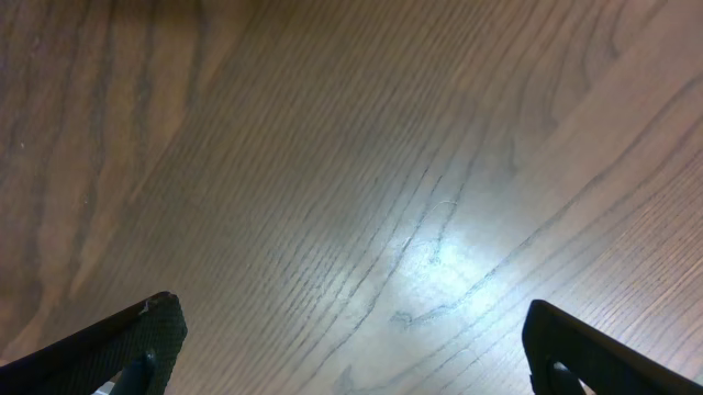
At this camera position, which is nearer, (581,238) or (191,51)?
(191,51)

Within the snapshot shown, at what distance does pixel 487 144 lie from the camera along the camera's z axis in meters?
0.21

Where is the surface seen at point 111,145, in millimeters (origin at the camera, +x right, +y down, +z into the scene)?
(-129, -28, 193)

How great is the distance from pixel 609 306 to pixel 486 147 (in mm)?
164

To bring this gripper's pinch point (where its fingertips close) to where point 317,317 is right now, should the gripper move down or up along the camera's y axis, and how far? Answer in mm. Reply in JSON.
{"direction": "down", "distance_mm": 47}

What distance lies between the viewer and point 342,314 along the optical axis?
9.46 inches

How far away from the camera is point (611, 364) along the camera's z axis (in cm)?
6.4

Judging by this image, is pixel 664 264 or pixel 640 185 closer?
pixel 640 185

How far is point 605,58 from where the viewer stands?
0.20 metres

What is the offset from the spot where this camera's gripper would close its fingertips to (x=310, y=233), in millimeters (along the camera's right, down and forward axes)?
(-23, -12, 125)

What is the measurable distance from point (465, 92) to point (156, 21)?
16.7 centimetres

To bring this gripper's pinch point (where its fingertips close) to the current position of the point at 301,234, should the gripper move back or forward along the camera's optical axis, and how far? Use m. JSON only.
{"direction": "forward", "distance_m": 0.124}

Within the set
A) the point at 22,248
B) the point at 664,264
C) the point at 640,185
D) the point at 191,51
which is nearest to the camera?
the point at 191,51

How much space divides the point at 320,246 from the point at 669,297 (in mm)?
265

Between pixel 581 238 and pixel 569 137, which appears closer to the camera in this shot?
pixel 569 137

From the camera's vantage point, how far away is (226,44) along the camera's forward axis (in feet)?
0.60

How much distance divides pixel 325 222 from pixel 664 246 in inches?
9.42

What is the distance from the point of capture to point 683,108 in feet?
0.71

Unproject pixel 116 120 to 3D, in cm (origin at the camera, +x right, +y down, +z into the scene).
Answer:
(-12.4, -4.1, 18.9)

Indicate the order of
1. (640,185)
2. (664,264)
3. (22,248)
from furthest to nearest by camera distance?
(664,264) > (640,185) > (22,248)

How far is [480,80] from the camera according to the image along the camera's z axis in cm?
20.1

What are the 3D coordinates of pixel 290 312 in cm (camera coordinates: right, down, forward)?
(-3.8, 7.7, 23.6)

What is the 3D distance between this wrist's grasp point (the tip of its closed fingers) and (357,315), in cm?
15.4

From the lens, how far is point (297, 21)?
0.18m

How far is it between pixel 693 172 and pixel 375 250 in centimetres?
21.6

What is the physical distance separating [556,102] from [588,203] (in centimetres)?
7.3

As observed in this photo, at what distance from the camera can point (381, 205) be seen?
0.22 metres
